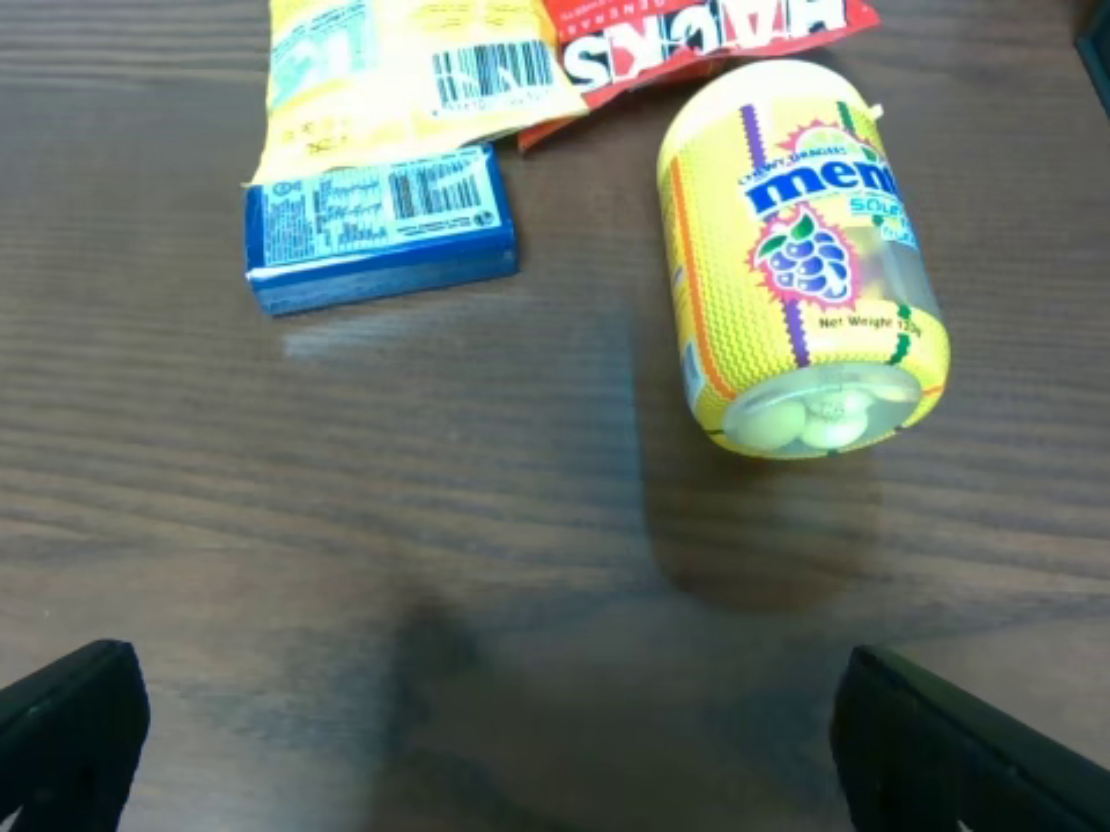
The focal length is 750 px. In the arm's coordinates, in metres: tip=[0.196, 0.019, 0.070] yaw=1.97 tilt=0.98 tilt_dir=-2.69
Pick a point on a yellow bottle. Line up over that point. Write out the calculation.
Yellow bottle: pixel (801, 257)
Going straight down, the gripper lands at: (503, 753)
Gap right in the image ≈ 0.065 m
Gap up in the image ≈ 0.090 m
Image right, in the arm's axes = (cos(yaw), sin(yaw)) = (cos(1.97), sin(1.97)) = (-0.389, 0.921)
Image up, in the arm's axes = (-sin(yaw), cos(yaw)) = (-0.921, -0.389)
Move = gap right · image right + gap up · image up = 0.065 · (-0.389, 0.921) + 0.090 · (-0.921, -0.389) = (-0.108, 0.025) m
Goal = tip + move = (0.196, 0.019) + (-0.108, 0.025) = (0.088, 0.044) m
Length of the move = √((-0.108)² + 0.025²) = 0.111 m
Lined up to begin with (within 0.02 m)? 0.111 ≥ 0.02, so no
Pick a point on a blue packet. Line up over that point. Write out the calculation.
Blue packet: pixel (380, 223)
Going straight down, the gripper lands at: (503, 753)
Gap right in the image ≈ -0.033 m
Gap up in the image ≈ 0.138 m
Image right, in the arm's axes = (cos(yaw), sin(yaw)) = (cos(1.97), sin(1.97)) = (-0.389, 0.921)
Image up, in the arm's axes = (-sin(yaw), cos(yaw)) = (-0.921, -0.389)
Move = gap right · image right + gap up · image up = -0.033 · (-0.389, 0.921) + 0.138 · (-0.921, -0.389) = (-0.114, -0.084) m
Goal = tip + move = (0.196, 0.019) + (-0.114, -0.084) = (0.082, -0.065) m
Length of the move = √((-0.114)² + (-0.084)²) = 0.142 m
Lined up to begin with (within 0.02 m)? 0.142 ≥ 0.02, so no
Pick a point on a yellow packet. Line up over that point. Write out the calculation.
Yellow packet: pixel (410, 58)
Going straight down, the gripper lands at: (503, 753)
Gap right in the image ≈ -0.028 m
Gap up in the image ≈ 0.197 m
Image right, in the arm's axes = (cos(yaw), sin(yaw)) = (cos(1.97), sin(1.97)) = (-0.389, 0.921)
Image up, in the arm's axes = (-sin(yaw), cos(yaw)) = (-0.921, -0.389)
Move = gap right · image right + gap up · image up = -0.028 · (-0.389, 0.921) + 0.197 · (-0.921, -0.389) = (-0.171, -0.102) m
Goal = tip + move = (0.196, 0.019) + (-0.171, -0.102) = (0.025, -0.083) m
Length of the move = √((-0.171)² + (-0.102)²) = 0.199 m
Lined up to begin with (within 0.02 m)? 0.199 ≥ 0.02, so no
